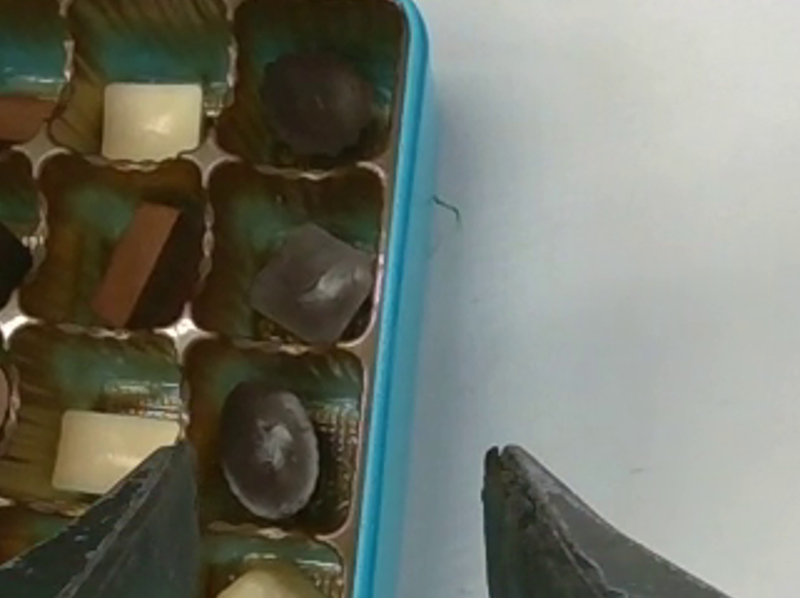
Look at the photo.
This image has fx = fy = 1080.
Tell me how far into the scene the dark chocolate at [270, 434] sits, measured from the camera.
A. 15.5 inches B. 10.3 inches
B. 10.3 inches
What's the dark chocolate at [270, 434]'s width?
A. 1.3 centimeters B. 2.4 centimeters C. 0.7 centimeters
B. 2.4 centimeters
